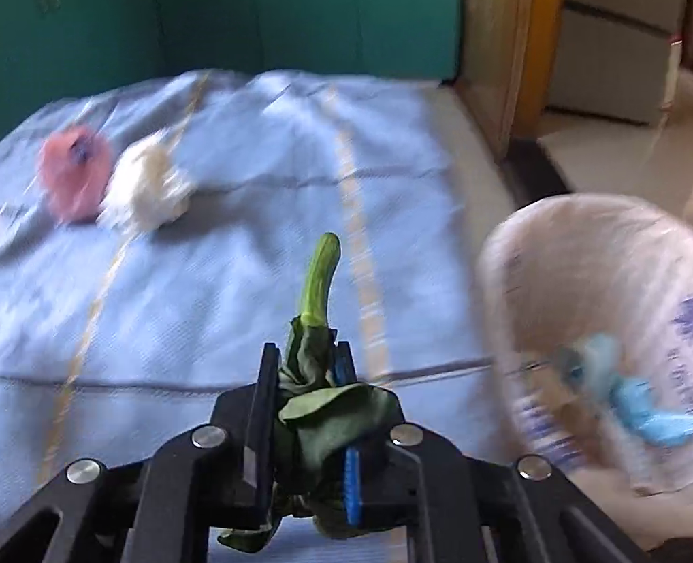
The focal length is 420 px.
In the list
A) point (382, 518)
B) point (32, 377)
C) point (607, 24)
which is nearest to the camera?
point (382, 518)

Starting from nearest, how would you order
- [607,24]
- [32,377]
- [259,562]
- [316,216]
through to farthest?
[259,562] → [32,377] → [316,216] → [607,24]

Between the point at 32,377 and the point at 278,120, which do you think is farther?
the point at 278,120

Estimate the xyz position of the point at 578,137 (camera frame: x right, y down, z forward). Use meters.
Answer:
(0.961, -0.558, 1.449)

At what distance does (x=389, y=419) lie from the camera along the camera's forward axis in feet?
0.287

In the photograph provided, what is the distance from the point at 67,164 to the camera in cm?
24.7

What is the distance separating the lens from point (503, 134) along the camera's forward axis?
122.2 cm

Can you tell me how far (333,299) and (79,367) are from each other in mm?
143

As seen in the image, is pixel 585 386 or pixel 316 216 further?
pixel 585 386

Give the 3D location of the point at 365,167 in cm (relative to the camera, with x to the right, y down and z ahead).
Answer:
(1.5, -8.6, 31.2)

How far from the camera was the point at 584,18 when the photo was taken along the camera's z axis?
124.2 centimetres

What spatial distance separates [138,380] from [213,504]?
0.477 feet

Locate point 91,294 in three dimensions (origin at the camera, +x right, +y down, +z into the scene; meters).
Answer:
(-0.155, 0.010, 0.223)

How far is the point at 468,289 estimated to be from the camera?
0.230 metres

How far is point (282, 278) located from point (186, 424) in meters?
0.098

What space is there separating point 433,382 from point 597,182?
54.60 inches

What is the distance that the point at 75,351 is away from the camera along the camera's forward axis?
194mm

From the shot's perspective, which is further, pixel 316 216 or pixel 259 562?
pixel 316 216

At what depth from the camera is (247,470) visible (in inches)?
2.84

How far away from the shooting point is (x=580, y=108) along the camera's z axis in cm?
154.9

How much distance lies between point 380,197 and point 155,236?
0.157 meters

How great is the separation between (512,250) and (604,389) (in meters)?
0.175

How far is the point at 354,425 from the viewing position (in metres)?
0.085
